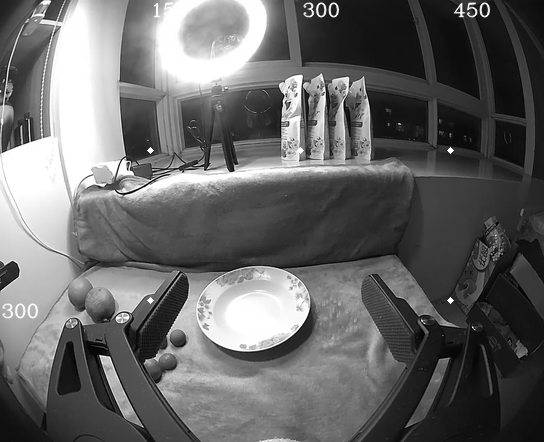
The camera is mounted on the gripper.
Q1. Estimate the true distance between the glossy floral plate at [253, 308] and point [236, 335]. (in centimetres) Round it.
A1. 6 cm

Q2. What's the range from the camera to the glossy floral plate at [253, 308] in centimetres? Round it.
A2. 33 cm

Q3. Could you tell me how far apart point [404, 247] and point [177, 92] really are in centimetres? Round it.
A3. 125 cm

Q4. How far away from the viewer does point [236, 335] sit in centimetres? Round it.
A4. 27 cm

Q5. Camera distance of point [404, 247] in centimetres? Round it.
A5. 43 cm

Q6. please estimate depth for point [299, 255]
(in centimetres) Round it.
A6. 42 cm

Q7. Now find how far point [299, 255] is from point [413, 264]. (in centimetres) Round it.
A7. 32 cm

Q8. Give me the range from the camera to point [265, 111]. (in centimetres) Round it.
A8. 106 cm

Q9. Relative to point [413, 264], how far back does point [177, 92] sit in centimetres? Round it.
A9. 49 cm

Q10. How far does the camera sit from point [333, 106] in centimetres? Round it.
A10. 49 cm

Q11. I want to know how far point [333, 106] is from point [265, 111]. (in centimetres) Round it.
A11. 67 cm

